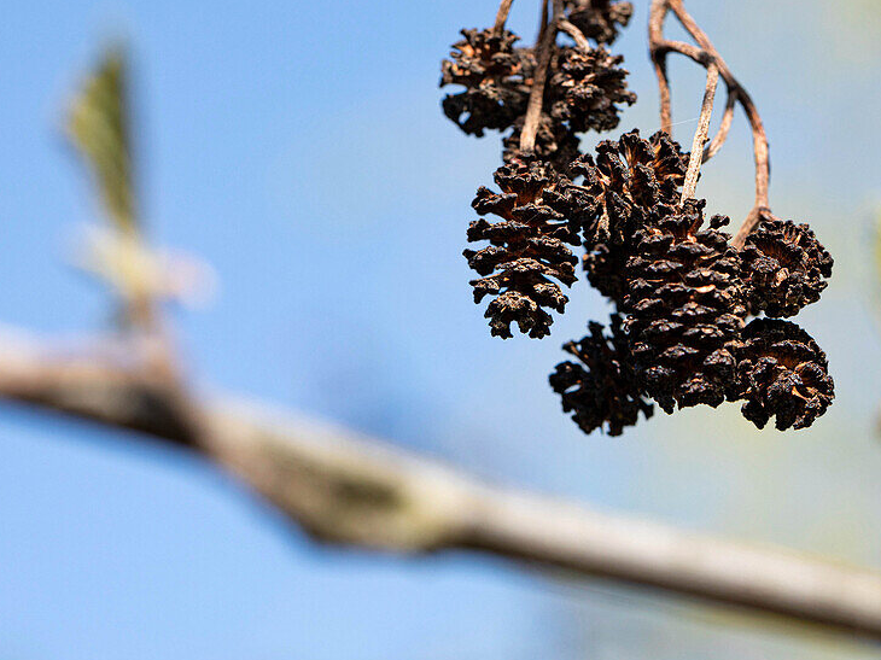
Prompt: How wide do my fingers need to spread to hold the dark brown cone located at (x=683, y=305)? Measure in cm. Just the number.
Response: 0.9

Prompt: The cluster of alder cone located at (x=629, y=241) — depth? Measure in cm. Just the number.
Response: 14.7

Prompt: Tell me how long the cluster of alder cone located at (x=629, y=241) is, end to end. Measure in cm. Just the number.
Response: 3.8

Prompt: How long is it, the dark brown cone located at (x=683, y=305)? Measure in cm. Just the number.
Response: 1.5

